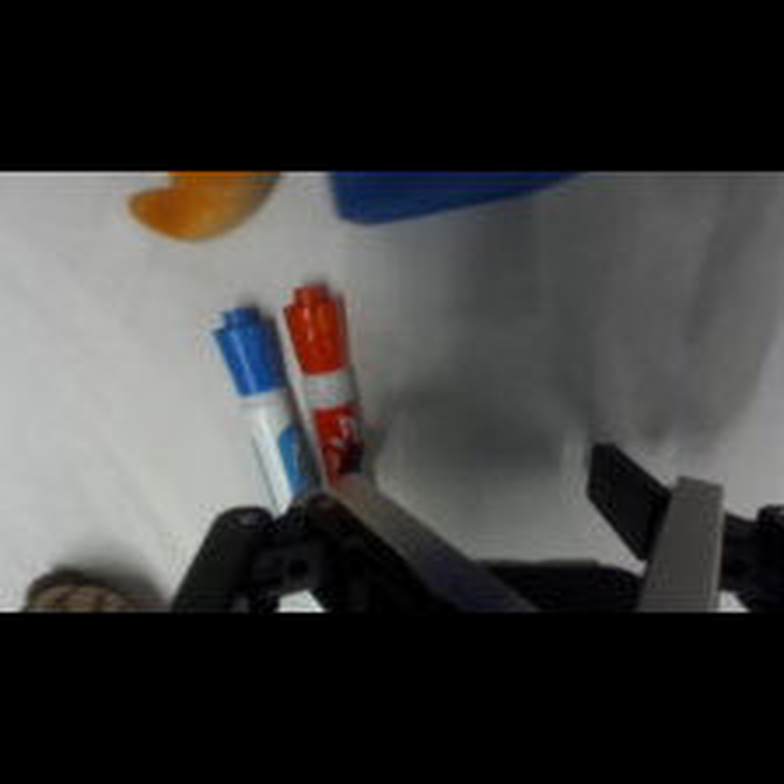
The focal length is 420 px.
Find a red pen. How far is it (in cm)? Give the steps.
Position in the image: (313, 320)
Endpoints: (306, 387), (350, 377)
Apparent span = √((350 − 306)² + (387 − 377)²) = 45 px
Physical span ≈ 1.6 cm
Depth = focal length × physical span ÷ apparent span = 420 × 1.6 ÷ 45 = 14.9 cm
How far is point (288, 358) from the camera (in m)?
0.150
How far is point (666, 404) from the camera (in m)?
0.146
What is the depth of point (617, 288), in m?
0.136
